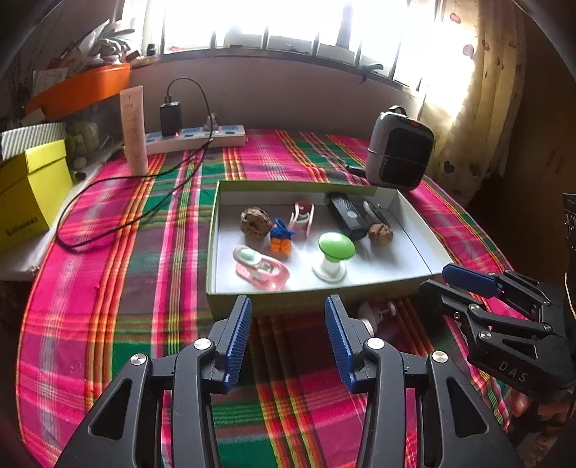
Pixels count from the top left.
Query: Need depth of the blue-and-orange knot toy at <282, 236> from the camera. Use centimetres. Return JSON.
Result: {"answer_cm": 21}
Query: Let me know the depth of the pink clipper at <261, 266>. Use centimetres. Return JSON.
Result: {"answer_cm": 18}
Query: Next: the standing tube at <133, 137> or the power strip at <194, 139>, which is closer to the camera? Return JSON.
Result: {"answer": "standing tube"}
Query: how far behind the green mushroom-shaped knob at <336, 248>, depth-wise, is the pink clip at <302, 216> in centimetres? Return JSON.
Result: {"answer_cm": 5}
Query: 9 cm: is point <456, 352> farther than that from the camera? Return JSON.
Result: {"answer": true}
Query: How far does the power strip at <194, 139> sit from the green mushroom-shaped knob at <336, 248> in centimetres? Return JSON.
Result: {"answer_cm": 35}
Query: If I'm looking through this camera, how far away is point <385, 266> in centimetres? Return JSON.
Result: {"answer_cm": 22}
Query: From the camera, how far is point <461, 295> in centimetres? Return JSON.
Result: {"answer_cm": 11}
